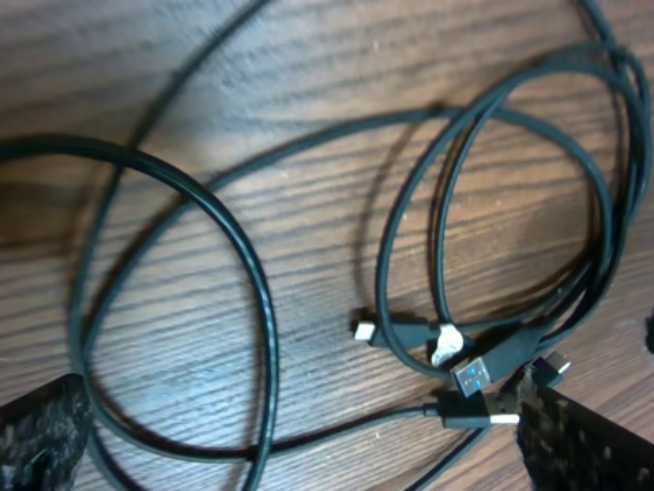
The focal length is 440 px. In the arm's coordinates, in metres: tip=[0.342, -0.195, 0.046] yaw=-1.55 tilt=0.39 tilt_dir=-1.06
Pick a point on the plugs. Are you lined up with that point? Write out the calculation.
Plugs: pixel (472, 375)
Where the gripper would land: (250, 305)
Offset right in the picture: about 0.085 m
Offset up in the picture: about -0.037 m
Picture right, in the arm's axes = (cos(yaw), sin(yaw)) = (cos(-1.55), sin(-1.55)) = (0.021, -1.000)
Picture up, in the arm's axes = (-sin(yaw), cos(yaw)) = (1.000, 0.021)
Move = offset right * picture right + offset up * picture up = 0.085 * (0.021, -1.000) + (-0.037) * (1.000, 0.021) = (-0.035, -0.086) m
New position = tip + move = (0.342, -0.195) + (-0.035, -0.086) = (0.307, -0.281) m
Length of the move = sqrt((-0.035)^2 + (-0.086)^2) = 0.093 m
Lined up (within 0.02 m)? 0.093 >= 0.02, so no
